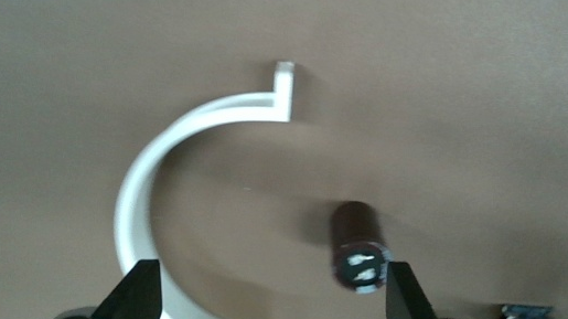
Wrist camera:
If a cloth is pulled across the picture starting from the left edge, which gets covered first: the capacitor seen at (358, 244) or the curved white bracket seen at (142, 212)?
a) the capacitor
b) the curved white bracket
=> b
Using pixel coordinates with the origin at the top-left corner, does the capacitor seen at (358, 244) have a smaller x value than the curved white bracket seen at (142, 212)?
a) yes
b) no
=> b
